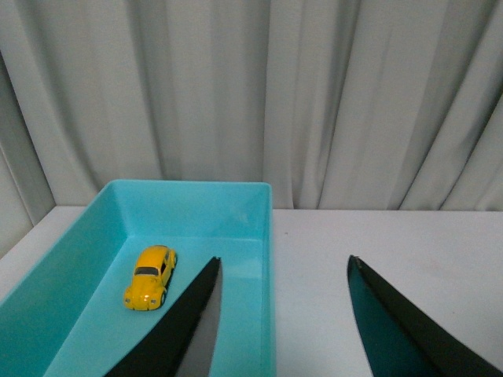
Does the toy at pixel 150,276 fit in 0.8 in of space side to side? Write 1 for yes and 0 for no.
0
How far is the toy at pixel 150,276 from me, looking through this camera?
Roughly 39.3 cm.
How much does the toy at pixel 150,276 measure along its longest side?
It's 8.9 cm long.
